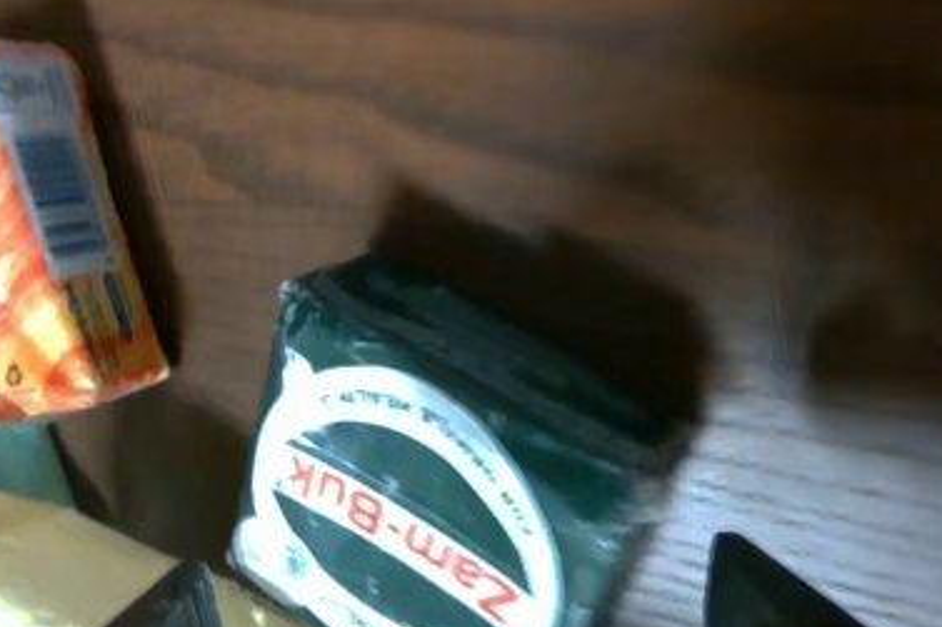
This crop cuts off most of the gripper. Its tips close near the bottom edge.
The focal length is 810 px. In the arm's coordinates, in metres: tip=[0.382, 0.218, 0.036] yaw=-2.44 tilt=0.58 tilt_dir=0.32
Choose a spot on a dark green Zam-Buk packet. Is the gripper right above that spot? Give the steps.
Dark green Zam-Buk packet: at (458, 458)
Spot straight below the gripper: (513, 556)
Error right in the image ≈ -0.009 m
Error up in the image ≈ 0.013 m
Image right, in the arm's axes = (cos(yaw), sin(yaw)) = (cos(-2.44), sin(-2.44)) = (-0.764, -0.645)
Image up, in the arm's axes = (-sin(yaw), cos(yaw)) = (0.645, -0.764)
Move = error right × image right + error up × image up = -0.009 × (-0.764, -0.645) + 0.013 × (0.645, -0.764) = (0.015, -0.004) m
New position = tip + move = (0.382, 0.218) + (0.015, -0.004) = (0.397, 0.214) m
Length of the move = √(0.015² + (-0.004)²) = 0.016 m
Lined up (within 0.02 m)? 0.016 < 0.02, so yes
